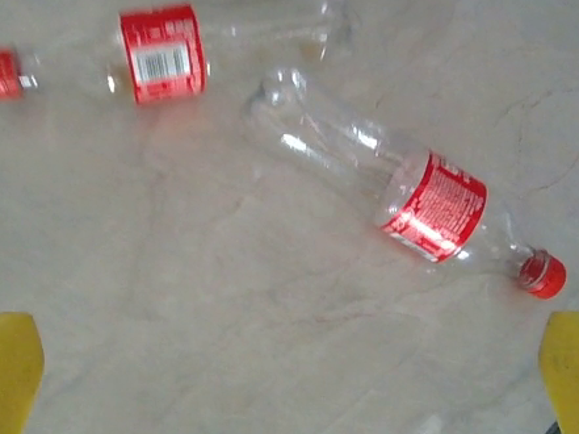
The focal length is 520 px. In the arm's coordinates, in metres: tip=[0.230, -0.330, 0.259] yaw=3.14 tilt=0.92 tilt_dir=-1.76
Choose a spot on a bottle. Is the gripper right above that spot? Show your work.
Bottle: pixel (420, 199)
Where the gripper would land: (193, 376)
Offset right in the image ≈ 0.126 m
Offset up in the image ≈ 0.097 m
Image right, in the arm's axes = (cos(yaw), sin(yaw)) = (cos(3.14), sin(3.14)) = (-1.000, 0.002)
Image up, in the arm's axes = (-sin(yaw), cos(yaw)) = (-0.002, -1.000)
Move = offset right × image right + offset up × image up = 0.126 × (-1.000, 0.002) + 0.097 × (-0.002, -1.000) = (-0.126, -0.097) m
Target = tip + move = (0.230, -0.330) + (-0.126, -0.097) = (0.104, -0.427) m
Distance to move = √((-0.126)² + (-0.097)²) = 0.159 m
Lined up (within 0.02 m)? 0.159 ≥ 0.02, so no
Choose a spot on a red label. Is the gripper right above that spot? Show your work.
Red label: pixel (164, 50)
Where the gripper would land: (193, 376)
Offset right in the image ≈ -0.034 m
Offset up in the image ≈ 0.178 m
Image right, in the arm's axes = (cos(yaw), sin(yaw)) = (cos(3.14), sin(3.14)) = (-1.000, 0.002)
Image up, in the arm's axes = (-sin(yaw), cos(yaw)) = (-0.002, -1.000)
Move = offset right × image right + offset up × image up = -0.034 × (-1.000, 0.002) + 0.178 × (-0.002, -1.000) = (0.034, -0.178) m
Target = tip + move = (0.230, -0.330) + (0.034, -0.178) = (0.264, -0.508) m
Distance to move = √(0.034² + (-0.178)²) = 0.181 m
Lined up (within 0.02 m)? 0.181 ≥ 0.02, so no
